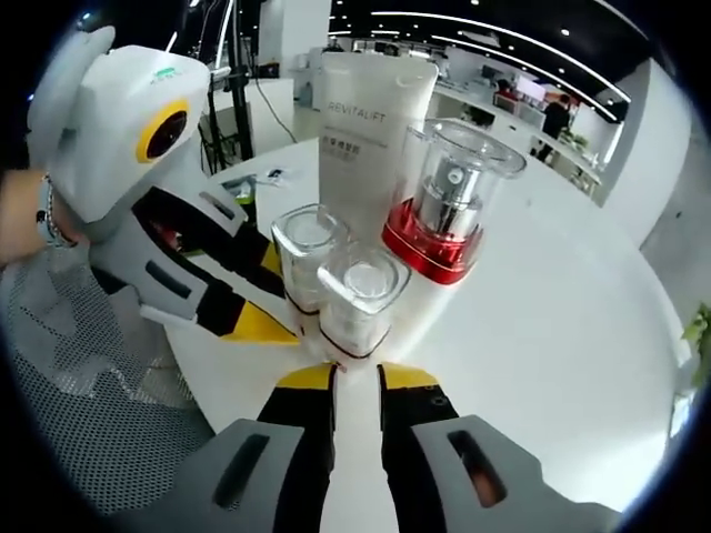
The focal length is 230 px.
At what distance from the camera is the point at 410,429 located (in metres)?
0.060

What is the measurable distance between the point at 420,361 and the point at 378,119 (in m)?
0.176

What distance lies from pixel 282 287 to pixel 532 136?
233.4 centimetres

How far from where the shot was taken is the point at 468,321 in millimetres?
206

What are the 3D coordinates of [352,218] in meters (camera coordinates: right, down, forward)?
(-0.003, -0.023, 0.117)

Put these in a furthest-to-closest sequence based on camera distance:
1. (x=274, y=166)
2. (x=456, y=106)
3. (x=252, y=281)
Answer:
(x=456, y=106) > (x=274, y=166) > (x=252, y=281)

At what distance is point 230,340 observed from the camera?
10.7cm

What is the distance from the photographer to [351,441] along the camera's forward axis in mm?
133

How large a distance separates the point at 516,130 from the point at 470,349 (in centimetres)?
224.8

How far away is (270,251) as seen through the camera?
0.139 metres

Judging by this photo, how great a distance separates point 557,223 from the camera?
36.3 centimetres

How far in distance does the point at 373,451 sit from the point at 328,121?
206mm

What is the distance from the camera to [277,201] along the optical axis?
300 millimetres

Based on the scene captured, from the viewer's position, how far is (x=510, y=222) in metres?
0.329

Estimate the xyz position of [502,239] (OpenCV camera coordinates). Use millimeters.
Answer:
(212, -34, 297)

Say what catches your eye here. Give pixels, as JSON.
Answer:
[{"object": "beaded bracelet", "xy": [44, 217]}]

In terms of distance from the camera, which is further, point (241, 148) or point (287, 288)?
point (241, 148)

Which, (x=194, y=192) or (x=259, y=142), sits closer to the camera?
(x=194, y=192)
